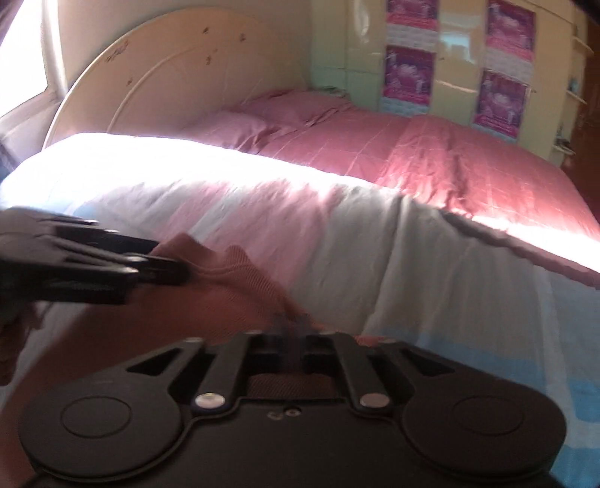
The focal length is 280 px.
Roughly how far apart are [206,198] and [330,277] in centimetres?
17.0

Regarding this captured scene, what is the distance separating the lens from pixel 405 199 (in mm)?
276

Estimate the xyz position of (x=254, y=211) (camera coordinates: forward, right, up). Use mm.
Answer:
(273, -39, 44)

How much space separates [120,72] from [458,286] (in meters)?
1.234

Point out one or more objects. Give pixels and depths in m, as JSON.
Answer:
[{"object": "garment", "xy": [240, 270], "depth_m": 0.173}, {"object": "pink quilt", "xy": [450, 161], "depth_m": 0.860}, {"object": "cream headboard", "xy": [169, 75], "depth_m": 0.981}]

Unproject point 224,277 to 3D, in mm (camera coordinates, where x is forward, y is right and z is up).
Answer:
(173, -44, -14)

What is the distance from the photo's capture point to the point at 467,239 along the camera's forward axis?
0.237 meters

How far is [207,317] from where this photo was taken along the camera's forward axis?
16.0cm

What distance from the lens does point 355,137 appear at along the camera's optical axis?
42.69 inches

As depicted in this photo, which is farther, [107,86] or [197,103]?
[197,103]

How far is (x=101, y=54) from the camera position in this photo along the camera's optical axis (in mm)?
634

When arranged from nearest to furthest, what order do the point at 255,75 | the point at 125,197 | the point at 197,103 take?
the point at 125,197
the point at 197,103
the point at 255,75

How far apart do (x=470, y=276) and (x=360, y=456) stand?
0.218 meters

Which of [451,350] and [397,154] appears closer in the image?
[451,350]

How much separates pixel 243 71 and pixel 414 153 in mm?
1169

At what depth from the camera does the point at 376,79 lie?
1882 millimetres

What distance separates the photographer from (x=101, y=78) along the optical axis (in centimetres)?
69.3

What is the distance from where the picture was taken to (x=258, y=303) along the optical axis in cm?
16.1
